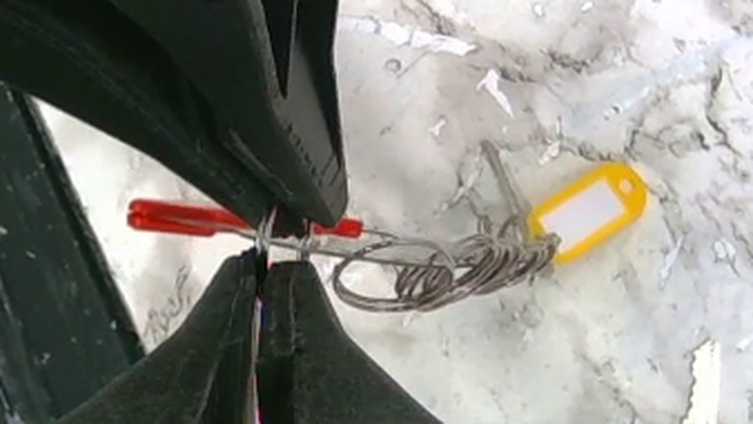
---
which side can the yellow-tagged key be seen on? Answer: right
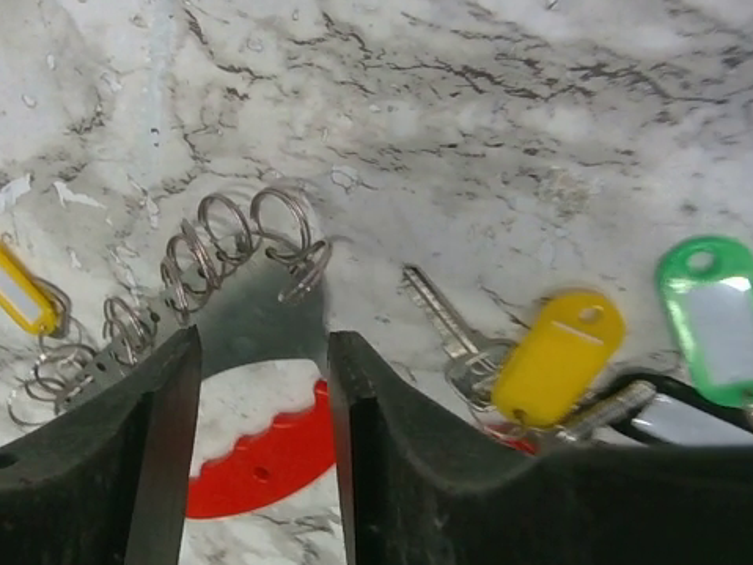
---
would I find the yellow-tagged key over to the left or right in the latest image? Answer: right
